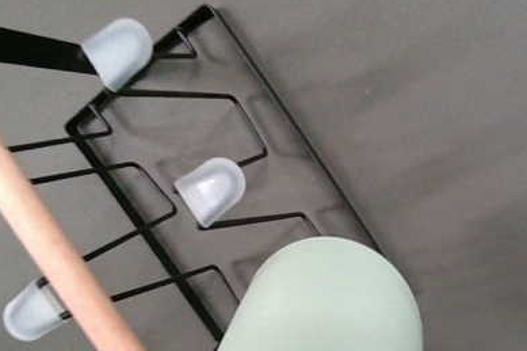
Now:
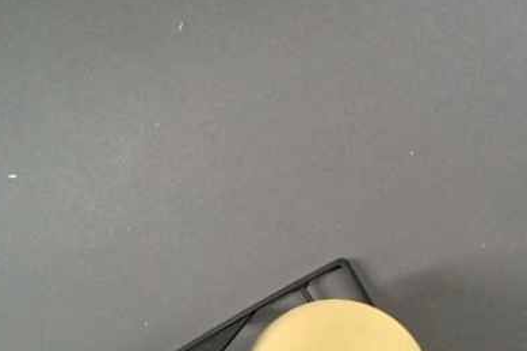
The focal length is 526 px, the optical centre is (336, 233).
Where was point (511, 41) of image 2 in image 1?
out of view
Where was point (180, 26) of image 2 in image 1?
out of view
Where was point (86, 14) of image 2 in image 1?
out of view
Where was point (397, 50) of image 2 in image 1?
out of view
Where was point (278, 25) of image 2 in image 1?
out of view
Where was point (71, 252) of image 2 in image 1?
out of view
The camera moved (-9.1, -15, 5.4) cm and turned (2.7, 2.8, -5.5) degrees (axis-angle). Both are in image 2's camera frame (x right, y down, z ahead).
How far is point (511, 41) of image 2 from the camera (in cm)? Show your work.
Match in image 1: out of view, so can't triangulate
Depth by eye ≈ 25.8 cm
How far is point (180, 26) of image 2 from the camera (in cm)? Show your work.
Match in image 1: out of view, so can't triangulate
Depth by eye ≈ 27.2 cm
